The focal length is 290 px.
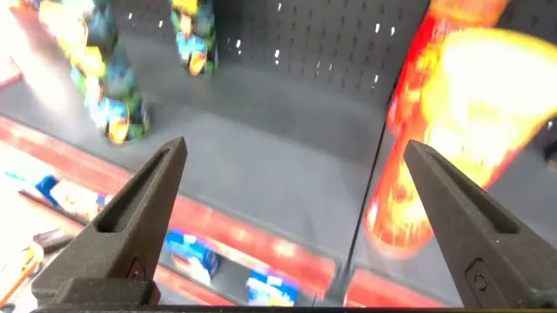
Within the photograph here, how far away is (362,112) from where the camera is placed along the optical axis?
19.00 inches

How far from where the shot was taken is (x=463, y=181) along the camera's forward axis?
9.6 centimetres

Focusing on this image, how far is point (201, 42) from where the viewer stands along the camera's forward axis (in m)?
0.465

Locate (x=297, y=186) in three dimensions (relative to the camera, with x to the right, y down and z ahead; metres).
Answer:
(0.026, 0.041, 0.372)

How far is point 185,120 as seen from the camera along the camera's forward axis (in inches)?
17.33

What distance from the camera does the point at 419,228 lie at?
11.36 inches

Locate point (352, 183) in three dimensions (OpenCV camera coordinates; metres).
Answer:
(0.102, 0.038, 0.381)

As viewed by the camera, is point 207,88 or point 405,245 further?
point 207,88

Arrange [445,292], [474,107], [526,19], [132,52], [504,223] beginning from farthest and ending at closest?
[132,52]
[526,19]
[445,292]
[474,107]
[504,223]

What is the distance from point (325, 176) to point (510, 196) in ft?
0.825

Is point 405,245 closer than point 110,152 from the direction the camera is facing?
Yes

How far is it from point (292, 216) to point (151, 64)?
0.405 meters

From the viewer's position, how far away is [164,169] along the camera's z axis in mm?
102

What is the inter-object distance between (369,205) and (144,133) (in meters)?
0.319

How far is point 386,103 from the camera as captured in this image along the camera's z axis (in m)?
0.489

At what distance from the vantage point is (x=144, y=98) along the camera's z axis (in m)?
0.469

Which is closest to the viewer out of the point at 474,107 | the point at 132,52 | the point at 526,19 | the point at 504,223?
the point at 504,223

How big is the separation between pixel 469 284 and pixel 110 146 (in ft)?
1.407

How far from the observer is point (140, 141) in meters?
0.405

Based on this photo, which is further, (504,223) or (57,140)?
(57,140)

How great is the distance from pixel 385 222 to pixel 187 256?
449 millimetres

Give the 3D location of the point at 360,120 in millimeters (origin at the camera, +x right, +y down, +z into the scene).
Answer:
(139, -58, 470)

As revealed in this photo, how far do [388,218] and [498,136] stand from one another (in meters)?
0.143
